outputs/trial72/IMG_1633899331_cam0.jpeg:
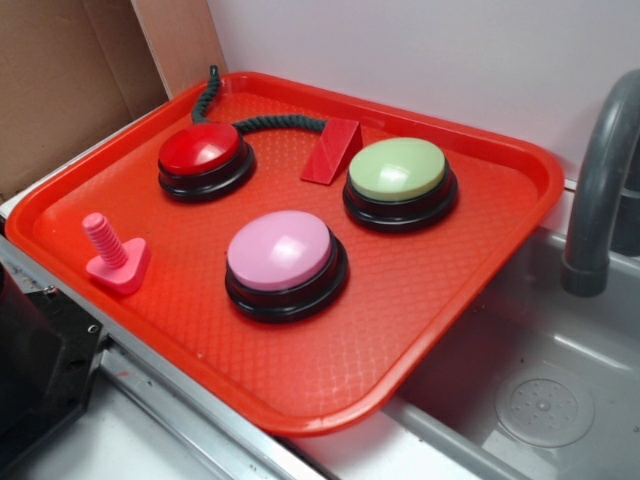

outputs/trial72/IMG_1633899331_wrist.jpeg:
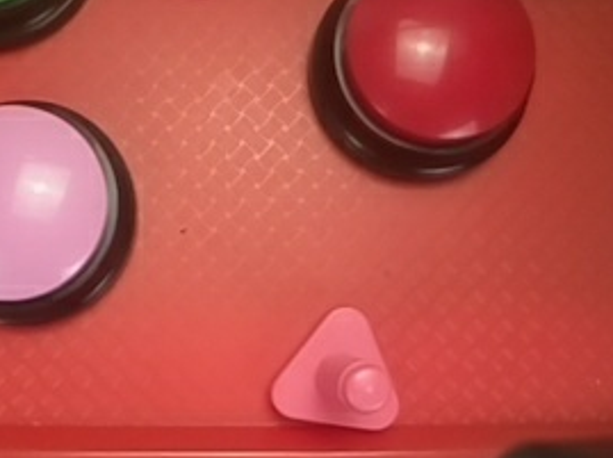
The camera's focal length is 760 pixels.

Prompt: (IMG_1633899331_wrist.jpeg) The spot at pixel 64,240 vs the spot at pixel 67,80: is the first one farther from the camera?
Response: No.

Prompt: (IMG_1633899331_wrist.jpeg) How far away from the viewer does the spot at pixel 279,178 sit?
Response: Roughly 11.9 in.

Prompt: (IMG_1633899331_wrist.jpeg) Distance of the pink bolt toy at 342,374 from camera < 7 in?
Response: No.

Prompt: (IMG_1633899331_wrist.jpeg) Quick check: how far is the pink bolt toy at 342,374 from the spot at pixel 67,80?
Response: Roughly 6.2 in.

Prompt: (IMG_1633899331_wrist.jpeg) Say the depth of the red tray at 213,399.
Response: Roughly 11.2 in.

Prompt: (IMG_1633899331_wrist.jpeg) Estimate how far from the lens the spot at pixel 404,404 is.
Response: Roughly 11.6 in.

